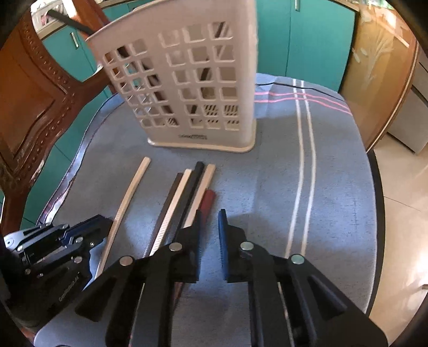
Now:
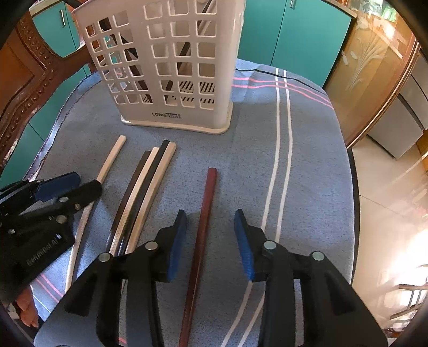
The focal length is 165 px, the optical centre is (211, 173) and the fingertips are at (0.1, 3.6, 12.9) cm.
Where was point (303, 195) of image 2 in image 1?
[327, 207]
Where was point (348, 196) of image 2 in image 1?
[370, 204]
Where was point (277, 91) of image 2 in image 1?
[297, 103]
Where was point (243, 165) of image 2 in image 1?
[270, 182]
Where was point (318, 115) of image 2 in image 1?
[337, 125]
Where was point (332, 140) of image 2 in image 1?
[352, 148]
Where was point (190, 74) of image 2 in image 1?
[213, 98]
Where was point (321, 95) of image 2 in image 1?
[338, 102]
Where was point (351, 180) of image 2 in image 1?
[373, 187]
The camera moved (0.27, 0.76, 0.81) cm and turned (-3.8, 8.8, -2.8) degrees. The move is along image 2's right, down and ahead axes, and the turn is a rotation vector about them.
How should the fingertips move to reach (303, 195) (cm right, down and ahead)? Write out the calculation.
Same point in image 1: (327, 207)
Lens distortion: too large to triangulate
Estimated depth ≈ 13.0 cm
Right of the camera ≈ 8.2 cm
Down from the camera ≈ 2.0 cm
From the fingertips = (right, down, depth) − fingertips = (8.2, 2.0, 13.0) − (0.1, 3.6, 12.9) = (8.1, -1.6, 0.1) cm
Between the fingers? no
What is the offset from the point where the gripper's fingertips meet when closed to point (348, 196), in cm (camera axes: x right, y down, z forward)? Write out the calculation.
Same point in image 1: (370, 204)
Lens distortion: too large to triangulate
Estimated depth ≈ 12.2 cm
Right of the camera ≈ 13.8 cm
Down from the camera ≈ 2.3 cm
From the fingertips = (right, down, depth) − fingertips = (13.8, 2.3, 12.2) − (0.1, 3.6, 12.9) = (13.7, -1.3, -0.7) cm
Between the fingers? no
